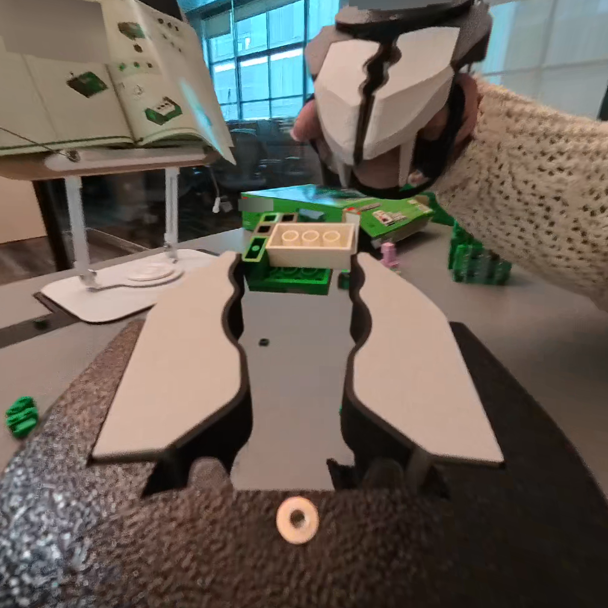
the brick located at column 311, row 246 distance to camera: 13.0 cm
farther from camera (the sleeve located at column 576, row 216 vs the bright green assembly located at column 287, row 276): the sleeve
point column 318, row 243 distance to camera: 13.2 cm
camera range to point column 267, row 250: 13.0 cm
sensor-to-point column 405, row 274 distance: 49.1 cm
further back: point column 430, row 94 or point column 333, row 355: point column 333, row 355
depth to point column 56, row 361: 29.9 cm
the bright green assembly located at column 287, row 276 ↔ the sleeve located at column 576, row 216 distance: 23.6 cm
